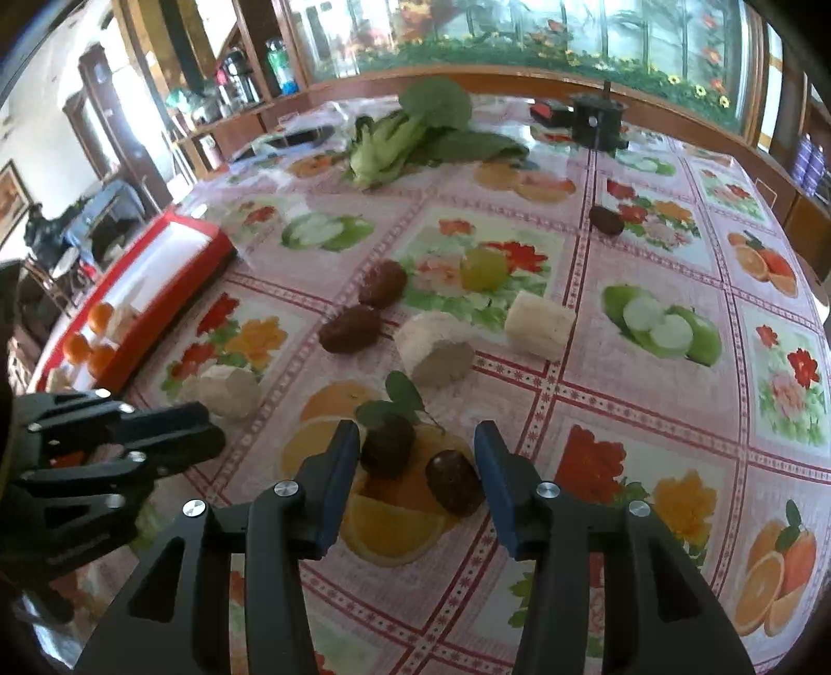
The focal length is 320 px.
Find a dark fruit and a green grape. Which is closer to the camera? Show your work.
Dark fruit: at (454, 484), depth ≈ 11.0 cm
Green grape: at (483, 266), depth ≈ 15.8 cm
Comparison: 11.0 < 15.8
Answer: dark fruit
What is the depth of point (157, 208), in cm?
238.2
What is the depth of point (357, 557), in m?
0.106
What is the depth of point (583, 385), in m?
0.130
